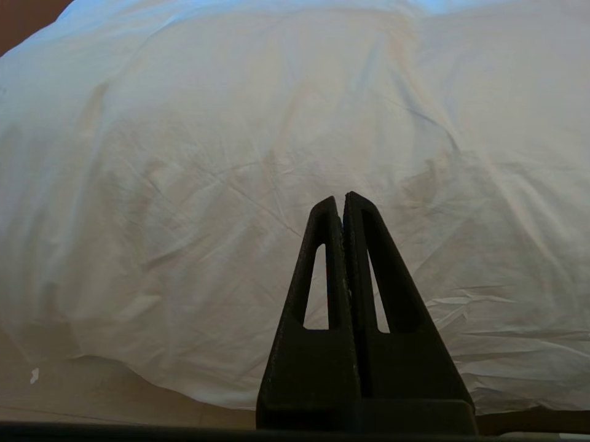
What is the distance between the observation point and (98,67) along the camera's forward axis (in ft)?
1.45

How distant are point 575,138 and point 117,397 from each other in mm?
826

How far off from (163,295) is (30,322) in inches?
8.67

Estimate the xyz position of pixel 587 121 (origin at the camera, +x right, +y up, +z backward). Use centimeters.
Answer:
(27.5, 9.4, -36.6)

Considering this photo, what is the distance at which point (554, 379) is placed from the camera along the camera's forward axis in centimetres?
41.4

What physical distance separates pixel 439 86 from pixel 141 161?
0.31 metres

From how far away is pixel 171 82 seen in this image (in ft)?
1.37

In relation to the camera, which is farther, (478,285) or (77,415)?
(77,415)

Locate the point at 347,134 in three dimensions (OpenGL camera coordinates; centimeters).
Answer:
(5.1, 8.3, -38.5)

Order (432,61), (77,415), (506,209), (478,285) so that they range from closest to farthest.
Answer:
(506,209)
(478,285)
(432,61)
(77,415)

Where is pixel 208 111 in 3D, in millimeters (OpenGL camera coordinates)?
(-86, 109, -403)

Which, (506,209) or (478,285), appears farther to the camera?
(478,285)

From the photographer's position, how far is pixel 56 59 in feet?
1.50

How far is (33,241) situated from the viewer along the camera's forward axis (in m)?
0.45

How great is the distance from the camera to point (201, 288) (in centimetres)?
43.5

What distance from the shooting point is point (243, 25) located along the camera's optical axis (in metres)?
0.48

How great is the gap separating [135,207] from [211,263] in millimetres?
97

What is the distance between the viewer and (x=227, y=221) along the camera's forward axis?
1.326 feet

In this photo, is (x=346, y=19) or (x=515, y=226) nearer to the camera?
(x=515, y=226)

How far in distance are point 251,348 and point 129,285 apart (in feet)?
0.52

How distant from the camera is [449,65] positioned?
416mm

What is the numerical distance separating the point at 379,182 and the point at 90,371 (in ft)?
2.38

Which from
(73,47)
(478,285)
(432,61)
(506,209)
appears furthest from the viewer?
(73,47)
